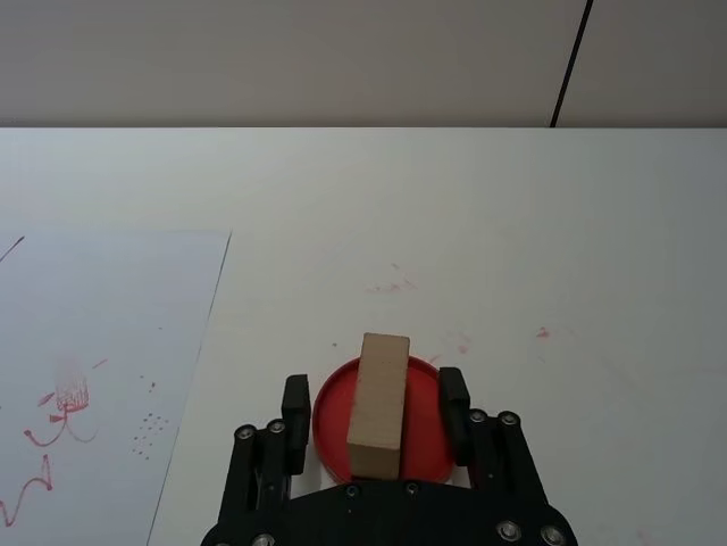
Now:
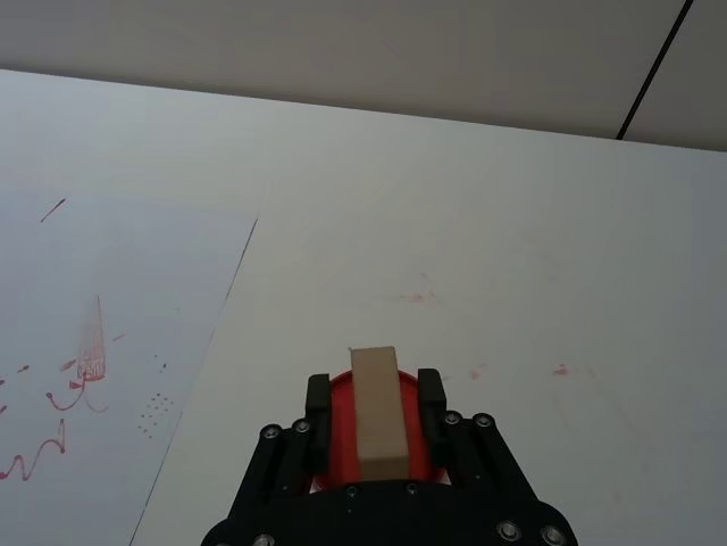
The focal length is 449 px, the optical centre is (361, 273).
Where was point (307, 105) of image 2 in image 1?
[260, 127]
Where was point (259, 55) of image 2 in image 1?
[209, 84]
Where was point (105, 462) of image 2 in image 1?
[100, 490]
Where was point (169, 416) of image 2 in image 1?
[164, 434]
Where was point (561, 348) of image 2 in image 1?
[538, 314]
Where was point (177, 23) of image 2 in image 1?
[124, 60]
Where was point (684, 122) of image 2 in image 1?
[605, 108]
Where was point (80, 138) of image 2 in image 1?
[30, 179]
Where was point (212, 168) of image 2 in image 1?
[175, 194]
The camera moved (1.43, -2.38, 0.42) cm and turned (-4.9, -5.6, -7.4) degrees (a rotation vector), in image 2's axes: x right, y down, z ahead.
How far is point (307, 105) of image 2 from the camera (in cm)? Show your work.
In image 1: (260, 127)
Lens distortion: small
Corrected for the turn = (260, 127) rotated by (4.9, 5.6, 7.4) degrees = (325, 77)
Disparity in y = 77 - 105 = -28 px
Pixels from centre = 77 - 273 = -196 px
Depth = (focal length * move down - pixels from centre * move ahead) / disparity = (449 * (-2.38) - (-196) * 0.42) / (-28) = (-1068.62 - (-82.32)) / (-28) = -986.3 / (-28) = 35.2 cm
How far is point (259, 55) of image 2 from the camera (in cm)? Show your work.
In image 1: (209, 84)
Lens distortion: small
Corrected for the turn = (209, 84) rotated by (4.9, 5.6, 7.4) degrees = (279, 27)
Disparity in y = 27 - 55 = -28 px
Pixels from centre = 27 - 273 = -246 px
Depth = (focal length * move down - pixels from centre * move ahead) / disparity = (449 * (-2.38) - (-246) * 0.42) / (-28) = (-1068.62 - (-103.32)) / (-28) = -965.3 / (-28) = 34.5 cm
